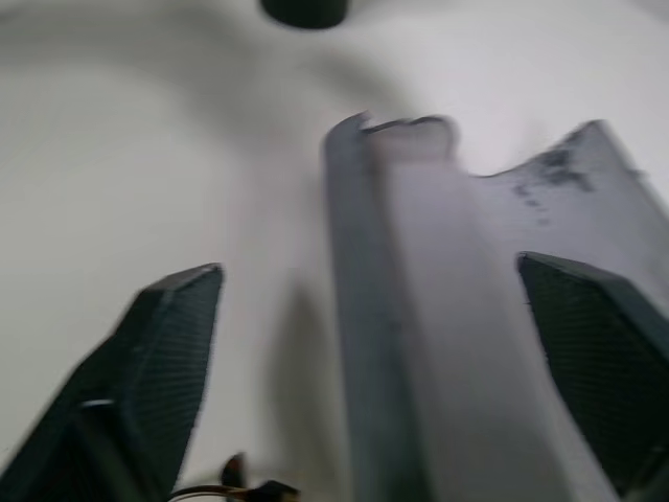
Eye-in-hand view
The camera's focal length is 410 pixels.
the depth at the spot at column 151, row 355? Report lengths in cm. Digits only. 6.3
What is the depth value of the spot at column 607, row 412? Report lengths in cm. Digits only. 6.9
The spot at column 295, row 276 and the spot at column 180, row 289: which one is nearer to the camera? spot at column 180, row 289
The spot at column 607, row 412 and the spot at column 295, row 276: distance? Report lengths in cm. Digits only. 9.9
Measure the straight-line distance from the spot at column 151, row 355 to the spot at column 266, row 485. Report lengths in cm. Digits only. 6.8
